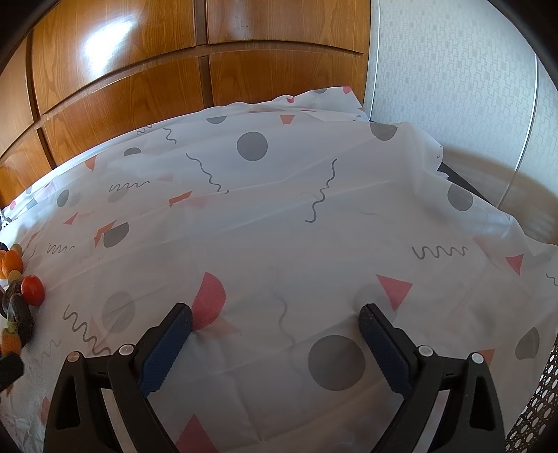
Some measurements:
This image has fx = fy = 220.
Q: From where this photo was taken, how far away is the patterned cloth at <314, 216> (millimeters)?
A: From where the picture was taken, the patterned cloth at <314, 216> is about 166mm away.
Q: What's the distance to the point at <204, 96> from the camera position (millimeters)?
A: Looking through the camera, the point at <204, 96> is about 333mm away.
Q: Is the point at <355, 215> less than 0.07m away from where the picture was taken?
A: no
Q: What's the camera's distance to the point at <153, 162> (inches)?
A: The z-distance from the camera to the point at <153, 162> is 8.8in.
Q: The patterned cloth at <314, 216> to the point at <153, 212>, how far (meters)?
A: Straight-line distance, the patterned cloth at <314, 216> to the point at <153, 212>: 0.145m.
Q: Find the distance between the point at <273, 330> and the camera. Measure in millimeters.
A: The camera sees the point at <273, 330> at a depth of 108mm.
